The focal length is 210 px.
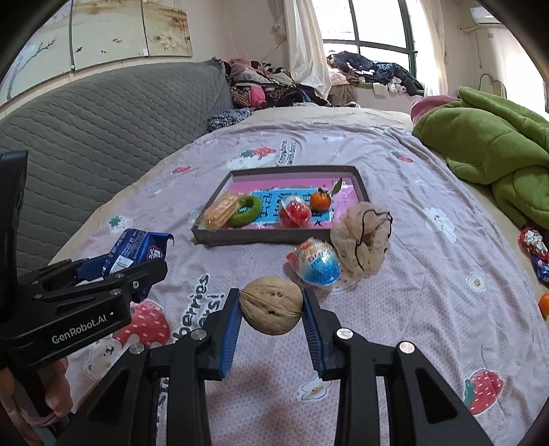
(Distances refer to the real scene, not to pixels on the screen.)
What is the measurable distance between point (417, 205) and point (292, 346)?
0.358 meters

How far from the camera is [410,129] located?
0.820 meters

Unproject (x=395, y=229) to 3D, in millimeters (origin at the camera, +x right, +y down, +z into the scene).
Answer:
(207, -19, 311)

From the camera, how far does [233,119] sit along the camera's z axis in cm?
119.6

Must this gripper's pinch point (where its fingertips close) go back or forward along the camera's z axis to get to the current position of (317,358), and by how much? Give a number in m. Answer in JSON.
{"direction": "back", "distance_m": 0.060}

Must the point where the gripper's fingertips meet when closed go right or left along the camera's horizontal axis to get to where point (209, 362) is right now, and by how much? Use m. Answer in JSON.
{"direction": "left", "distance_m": 0.023}

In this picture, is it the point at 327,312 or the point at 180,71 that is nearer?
the point at 327,312

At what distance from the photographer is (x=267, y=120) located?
1.099m

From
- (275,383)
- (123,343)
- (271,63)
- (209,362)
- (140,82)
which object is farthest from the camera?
(271,63)

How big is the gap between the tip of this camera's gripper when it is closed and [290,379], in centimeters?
10.4

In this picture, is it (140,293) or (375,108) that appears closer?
(140,293)

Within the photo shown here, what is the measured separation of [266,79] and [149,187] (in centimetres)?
169.6

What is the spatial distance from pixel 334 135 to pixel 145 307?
2.518 ft

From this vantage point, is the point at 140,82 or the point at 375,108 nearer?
the point at 140,82

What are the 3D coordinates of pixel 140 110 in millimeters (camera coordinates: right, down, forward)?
(-618, -605, 703)

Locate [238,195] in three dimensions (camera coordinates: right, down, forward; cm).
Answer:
(-6.1, -8.1, 37.6)

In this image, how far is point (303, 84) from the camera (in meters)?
1.769

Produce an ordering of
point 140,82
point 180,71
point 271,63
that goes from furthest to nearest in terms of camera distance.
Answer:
point 271,63
point 180,71
point 140,82

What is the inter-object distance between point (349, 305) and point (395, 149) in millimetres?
579

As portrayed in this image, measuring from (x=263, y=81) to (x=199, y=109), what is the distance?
862 mm

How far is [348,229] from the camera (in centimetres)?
24.6

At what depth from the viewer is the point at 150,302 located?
0.867 ft

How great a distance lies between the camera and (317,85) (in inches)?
71.17

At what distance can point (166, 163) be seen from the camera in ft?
2.429

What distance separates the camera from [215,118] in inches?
47.38

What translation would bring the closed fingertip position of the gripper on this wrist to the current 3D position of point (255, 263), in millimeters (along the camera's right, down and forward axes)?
(-26, -3, 170)

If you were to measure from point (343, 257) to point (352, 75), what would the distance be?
9.303ft
